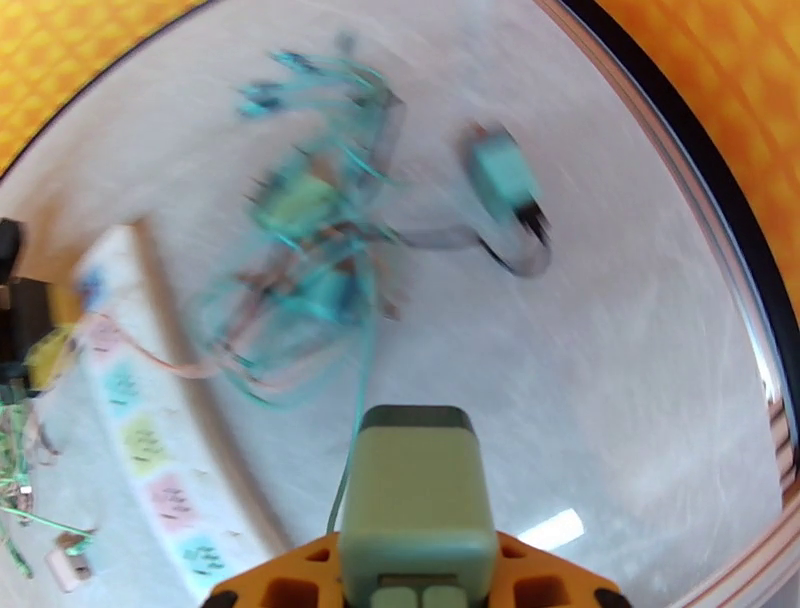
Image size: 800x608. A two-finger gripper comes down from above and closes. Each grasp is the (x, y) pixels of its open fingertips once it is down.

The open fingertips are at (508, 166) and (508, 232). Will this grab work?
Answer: No

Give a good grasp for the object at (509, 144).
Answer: [[475, 217], [539, 191]]

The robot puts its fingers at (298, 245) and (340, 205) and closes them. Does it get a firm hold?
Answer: No

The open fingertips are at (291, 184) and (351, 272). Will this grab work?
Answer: No

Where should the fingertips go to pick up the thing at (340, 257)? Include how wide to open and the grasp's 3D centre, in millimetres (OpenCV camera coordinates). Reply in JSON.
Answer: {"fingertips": [[261, 252], [388, 252]], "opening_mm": 78, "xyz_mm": [-52, -44, 239]}

